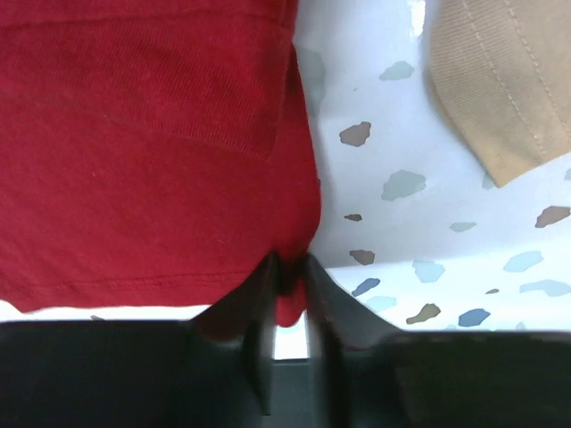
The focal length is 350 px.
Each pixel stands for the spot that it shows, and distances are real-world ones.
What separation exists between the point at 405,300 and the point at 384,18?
11.7 centimetres

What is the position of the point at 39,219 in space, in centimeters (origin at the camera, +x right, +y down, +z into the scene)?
(-10.6, 0.0, 14.5)

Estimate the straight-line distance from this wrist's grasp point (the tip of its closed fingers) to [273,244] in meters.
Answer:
0.015

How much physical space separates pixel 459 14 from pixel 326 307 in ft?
0.255

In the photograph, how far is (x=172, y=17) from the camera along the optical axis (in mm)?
80

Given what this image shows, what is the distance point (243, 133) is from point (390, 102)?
44mm

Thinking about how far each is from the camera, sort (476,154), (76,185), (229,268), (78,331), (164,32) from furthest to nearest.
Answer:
(229,268) > (76,185) > (476,154) > (164,32) > (78,331)

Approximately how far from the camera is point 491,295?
0.149m

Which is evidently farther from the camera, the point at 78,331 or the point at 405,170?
the point at 405,170

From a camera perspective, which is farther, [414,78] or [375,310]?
[375,310]

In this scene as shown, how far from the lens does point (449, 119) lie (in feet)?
0.330

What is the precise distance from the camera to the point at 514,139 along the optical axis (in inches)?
3.93

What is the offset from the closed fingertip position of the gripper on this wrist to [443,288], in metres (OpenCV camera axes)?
(0.066, 0.012, 0.001)

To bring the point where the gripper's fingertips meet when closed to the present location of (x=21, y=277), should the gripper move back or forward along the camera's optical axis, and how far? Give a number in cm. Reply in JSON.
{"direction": "forward", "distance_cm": 2.3}

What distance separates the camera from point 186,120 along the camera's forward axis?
8.6cm

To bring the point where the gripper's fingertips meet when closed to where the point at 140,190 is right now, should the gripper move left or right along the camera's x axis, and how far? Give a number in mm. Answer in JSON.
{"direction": "left", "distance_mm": 54}

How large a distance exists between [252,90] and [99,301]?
150mm

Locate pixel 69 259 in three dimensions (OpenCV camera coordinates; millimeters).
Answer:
(-103, 19, 159)

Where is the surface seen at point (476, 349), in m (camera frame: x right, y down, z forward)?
(0.017, 0.012, 0.032)

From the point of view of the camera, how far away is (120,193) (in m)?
0.130

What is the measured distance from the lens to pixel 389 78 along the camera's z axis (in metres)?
0.095

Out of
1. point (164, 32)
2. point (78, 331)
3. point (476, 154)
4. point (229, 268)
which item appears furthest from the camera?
point (229, 268)

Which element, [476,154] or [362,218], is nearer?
[476,154]

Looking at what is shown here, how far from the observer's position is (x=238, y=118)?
85 mm

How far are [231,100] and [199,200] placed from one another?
0.175ft

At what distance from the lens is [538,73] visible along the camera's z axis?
3.49 inches

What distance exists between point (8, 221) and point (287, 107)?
132 millimetres
